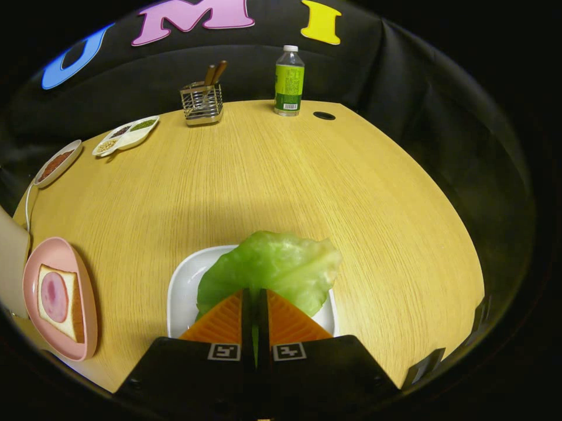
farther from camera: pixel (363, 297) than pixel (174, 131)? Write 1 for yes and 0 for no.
0
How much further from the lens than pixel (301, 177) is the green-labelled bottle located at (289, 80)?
5.4 centimetres.
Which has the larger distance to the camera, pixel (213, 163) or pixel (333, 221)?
Pixel (213, 163).
